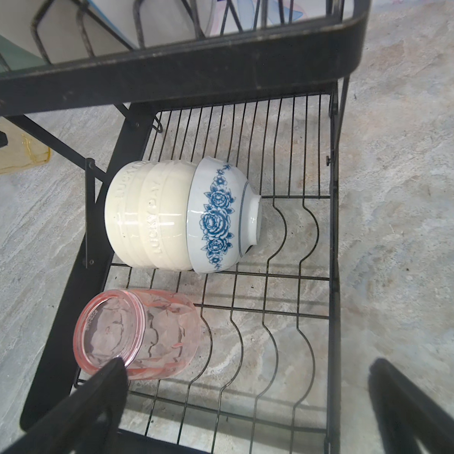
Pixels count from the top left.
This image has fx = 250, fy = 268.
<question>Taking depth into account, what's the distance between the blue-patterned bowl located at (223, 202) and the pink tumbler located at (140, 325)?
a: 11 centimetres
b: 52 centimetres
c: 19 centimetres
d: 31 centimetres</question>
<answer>a: 11 centimetres</answer>
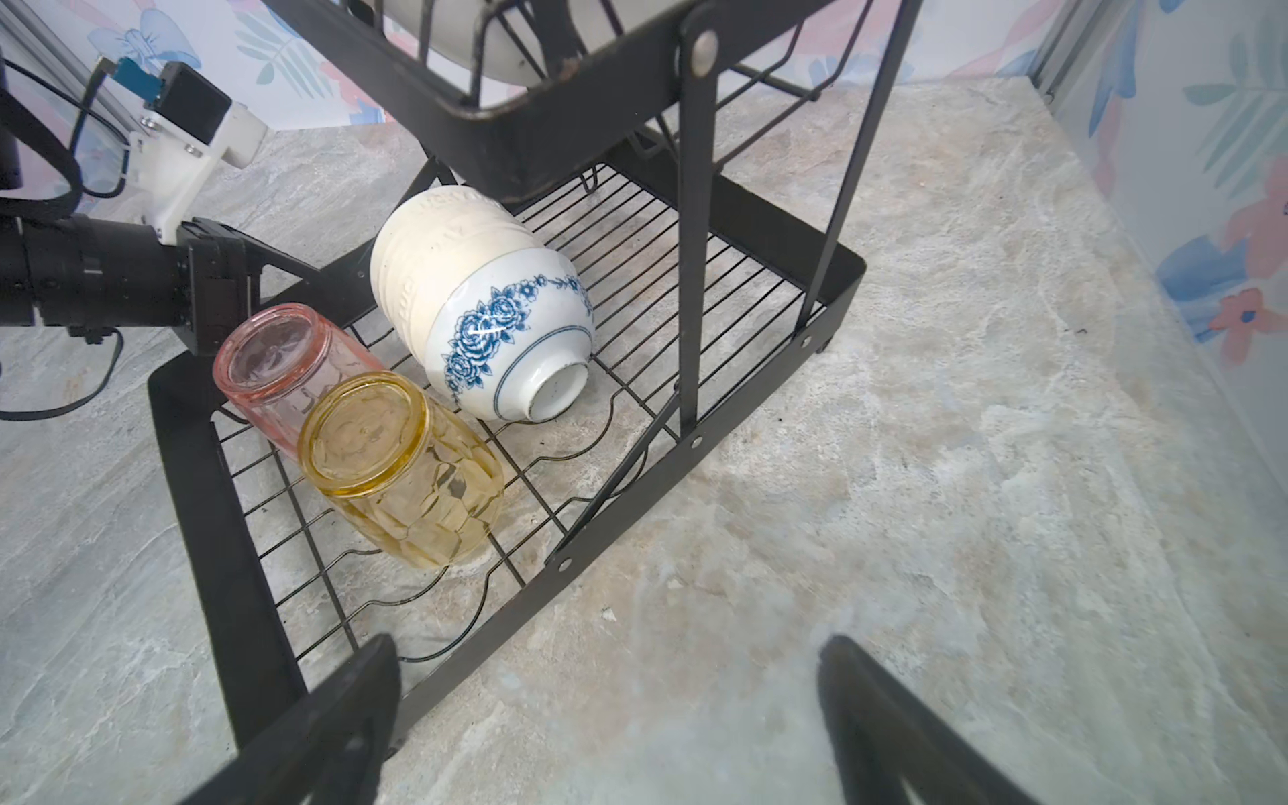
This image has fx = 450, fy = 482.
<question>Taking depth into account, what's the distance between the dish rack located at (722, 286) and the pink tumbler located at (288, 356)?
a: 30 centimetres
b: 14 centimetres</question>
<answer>a: 30 centimetres</answer>
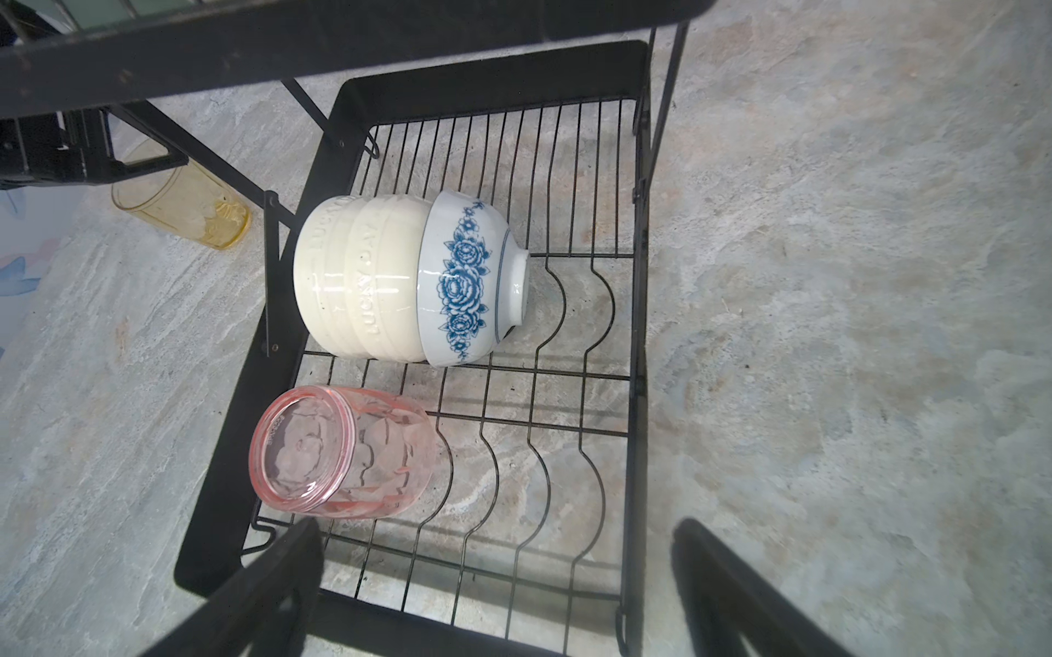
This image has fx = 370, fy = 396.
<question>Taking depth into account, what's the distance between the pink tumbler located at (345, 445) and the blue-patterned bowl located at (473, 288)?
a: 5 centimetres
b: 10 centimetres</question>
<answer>b: 10 centimetres</answer>
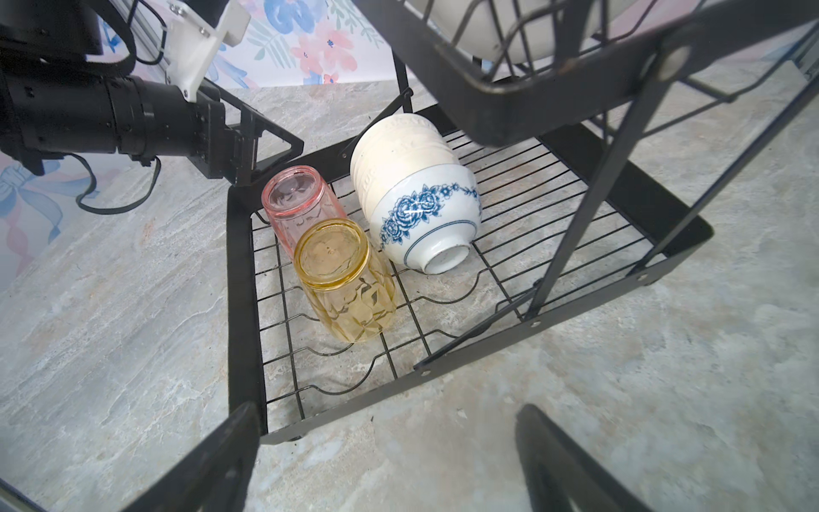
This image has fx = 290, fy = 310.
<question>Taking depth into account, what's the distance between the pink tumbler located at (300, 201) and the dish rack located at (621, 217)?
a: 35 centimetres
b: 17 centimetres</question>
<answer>a: 35 centimetres</answer>
